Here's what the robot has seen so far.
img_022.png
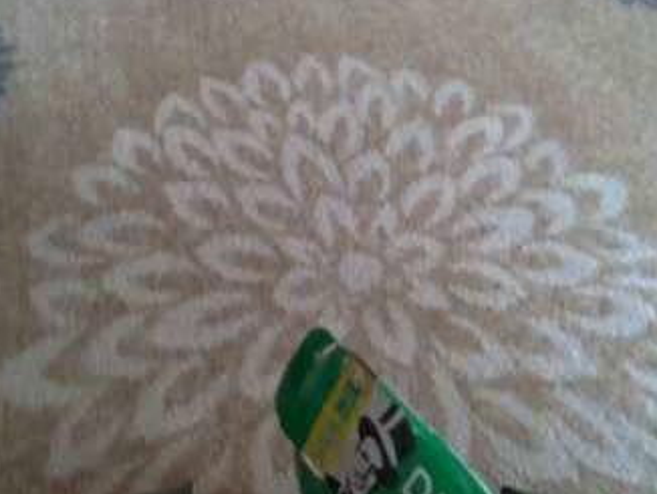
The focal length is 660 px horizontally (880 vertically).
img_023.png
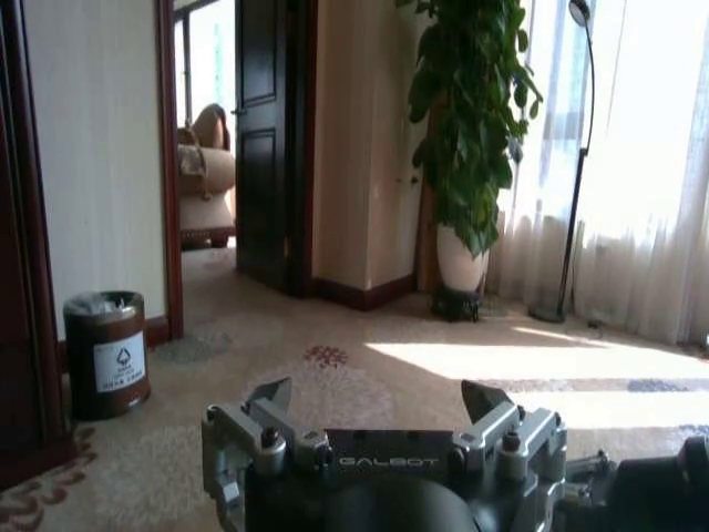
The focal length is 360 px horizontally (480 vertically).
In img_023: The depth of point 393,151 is 223.2 cm.
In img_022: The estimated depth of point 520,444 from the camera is 35.8 cm.
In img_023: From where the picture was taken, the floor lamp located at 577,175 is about 213.7 cm away.
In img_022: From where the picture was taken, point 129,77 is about 56.3 cm away.
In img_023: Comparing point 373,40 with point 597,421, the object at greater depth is point 373,40.
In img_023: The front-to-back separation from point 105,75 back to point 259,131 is 114.3 cm.
